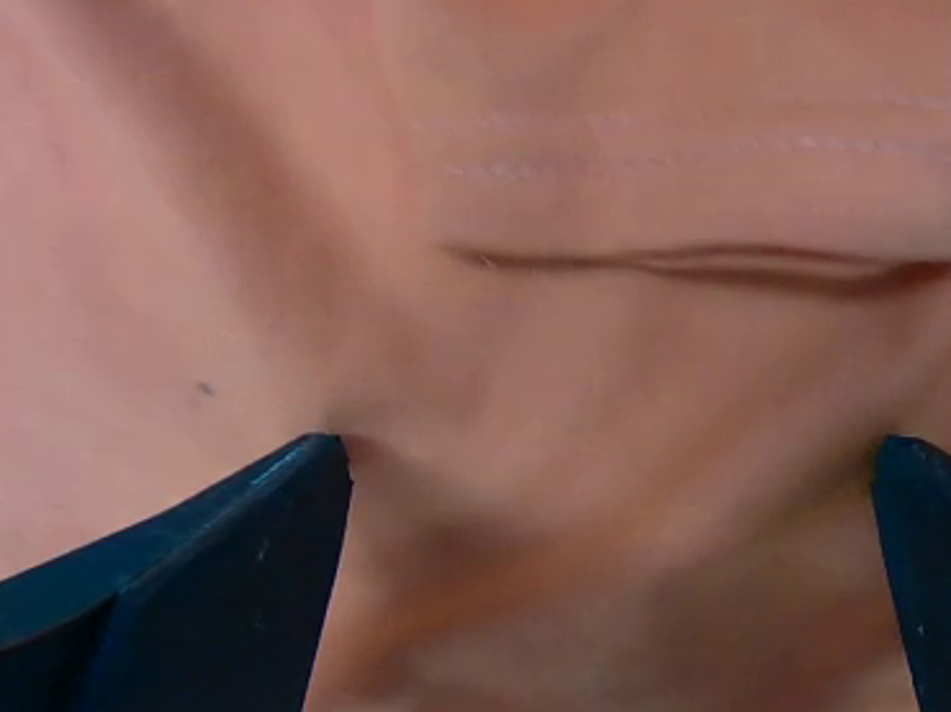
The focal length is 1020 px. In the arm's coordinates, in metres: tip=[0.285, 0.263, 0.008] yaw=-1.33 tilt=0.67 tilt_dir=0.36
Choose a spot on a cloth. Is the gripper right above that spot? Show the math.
Cloth: at (610, 114)
Going straight down, the gripper lands at: (605, 458)
Error right in the picture ≈ 0.002 m
Error up in the picture ≈ 0.050 m
Picture right, in the arm's axes = (cos(yaw), sin(yaw)) = (cos(-1.33), sin(-1.33)) = (0.238, -0.971)
Picture up, in the arm's axes = (-sin(yaw), cos(yaw)) = (0.971, 0.238)
Move = error right × picture right + error up × picture up = 0.002 × (0.238, -0.971) + 0.050 × (0.971, 0.238) = (0.049, 0.010) m
Target = tip + move = (0.285, 0.263) + (0.049, 0.010) = (0.334, 0.273) m
Distance to move = √(0.049² + 0.010²) = 0.050 m
Lined up (within 0.02 m)? 0.050 ≥ 0.02, so no
